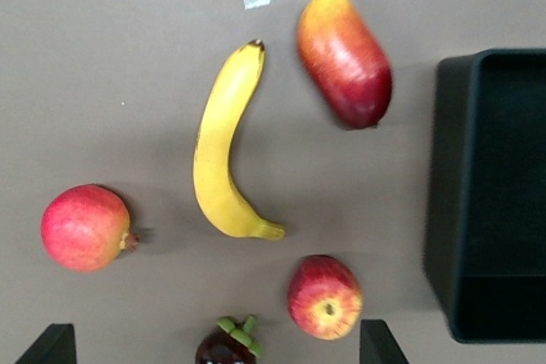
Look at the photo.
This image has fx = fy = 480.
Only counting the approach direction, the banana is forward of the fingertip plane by 283 mm.
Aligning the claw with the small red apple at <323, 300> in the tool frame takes 75 mm right and 96 mm down.
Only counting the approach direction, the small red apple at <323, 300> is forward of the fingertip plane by 263 mm.
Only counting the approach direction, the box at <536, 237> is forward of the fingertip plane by 317 mm.
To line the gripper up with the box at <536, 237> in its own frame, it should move 298 mm right and 54 mm down.
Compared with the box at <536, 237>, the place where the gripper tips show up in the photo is lower.
